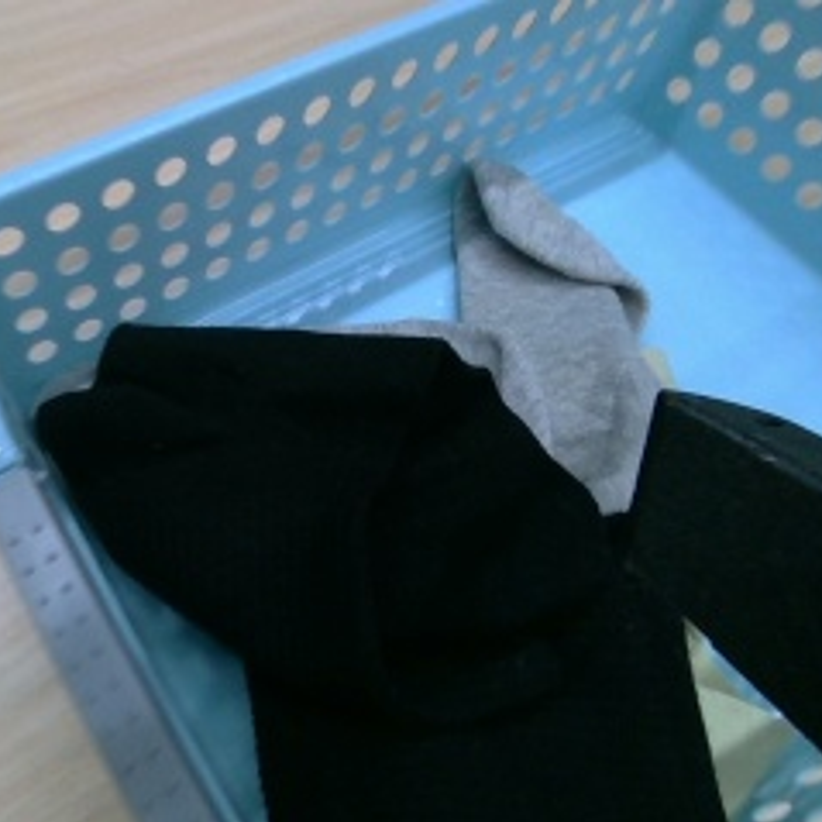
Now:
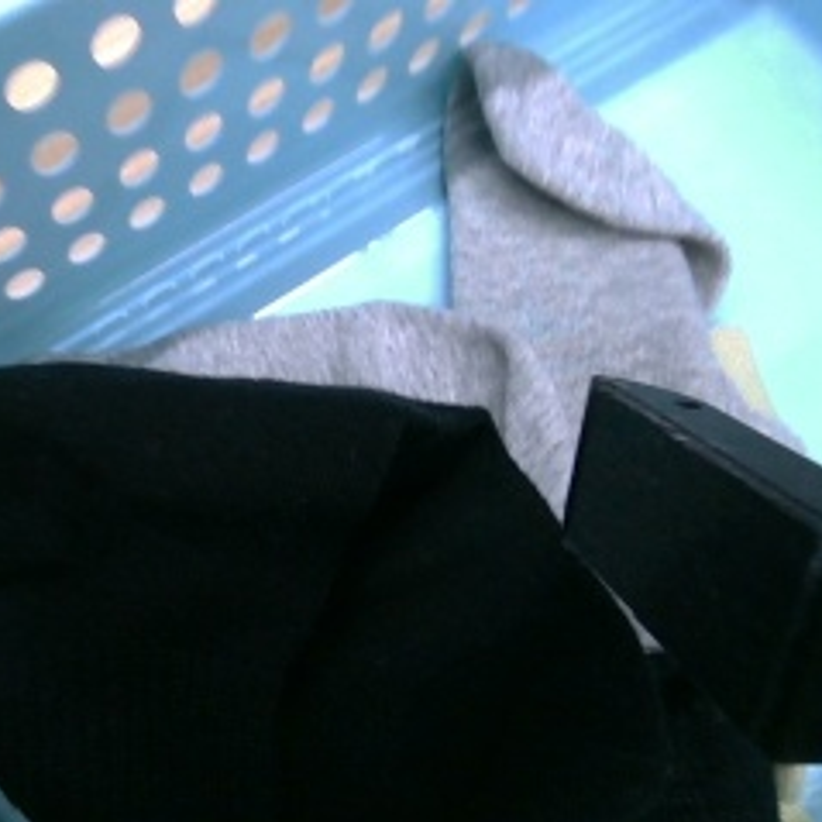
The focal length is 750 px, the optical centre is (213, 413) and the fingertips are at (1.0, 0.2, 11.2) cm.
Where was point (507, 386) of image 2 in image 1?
[501, 366]
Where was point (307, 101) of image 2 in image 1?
[366, 186]
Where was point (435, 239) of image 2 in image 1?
[448, 285]
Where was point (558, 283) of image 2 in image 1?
[535, 310]
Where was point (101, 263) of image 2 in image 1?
[222, 283]
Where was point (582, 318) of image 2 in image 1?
[550, 329]
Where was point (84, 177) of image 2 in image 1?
[230, 214]
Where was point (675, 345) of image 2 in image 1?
[611, 343]
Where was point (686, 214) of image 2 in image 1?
[618, 271]
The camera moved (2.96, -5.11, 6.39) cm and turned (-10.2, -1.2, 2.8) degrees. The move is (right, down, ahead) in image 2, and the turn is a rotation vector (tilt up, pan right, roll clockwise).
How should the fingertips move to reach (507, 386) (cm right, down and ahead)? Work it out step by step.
In image 1: (501, 366)
Lens distortion: small
Without the rotation = (501, 366) rotated by (10.2, 1.2, -2.8) degrees = (522, 213)
Disparity in y = 213 - 386 = -173 px
Pixels from centre = 213 - 413 = -200 px
Depth = (focal length * move down - pixels from centre * move ahead) / disparity = (750 * (-5.11) - (-200) * 6.39) / (-173) = (-3832.5 - (-1278)) / (-173) = -2554.5 / (-173) = 14.8 cm
Right of the camera = (x - centre x) * depth / focal length = (507 - 213) * 14.8 / 750 = 5.8 cm
Down from the camera = (y - centre y) * depth / focal length = (386 - 413) * 14.8 / 750 = -0.5 cm
Offset = (right, down, depth) - fingertips = (5.8, -0.5, 14.8) - (1.0, 0.2, 11.2) = (4.8, -0.7, 3.6) cm
If I closed now, would that point be between the fingertips? no
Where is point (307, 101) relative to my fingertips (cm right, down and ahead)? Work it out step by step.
In image 1: (366, 186)
Lens distortion: small
Without the rotation = (366, 186) rotated by (10.2, 1.2, -2.8) degrees = (379, 20)
Disparity in y = 20 - 101 = -81 px
Pixels from centre = 20 - 413 = -393 px
Depth = (focal length * move down - pixels from centre * move ahead) / disparity = (750 * (-5.11) - (-393) * 6.39) / (-81) = (-3832.5 - (-2511.27)) / (-81) = -1321.23 / (-81) = 16.3 cm
Right of the camera = (x - centre x) * depth / focal length = (307 - 213) * 16.3 / 750 = 2.0 cm
Down from the camera = (y - centre y) * depth / focal length = (101 - 413) * 16.3 / 750 = -6.8 cm
Offset = (right, down, depth) - fingertips = (2.0, -6.8, 16.3) - (1.0, 0.2, 11.2) = (1.0, -7.0, 5.1) cm
If I closed now, would that point be between the fingertips? no
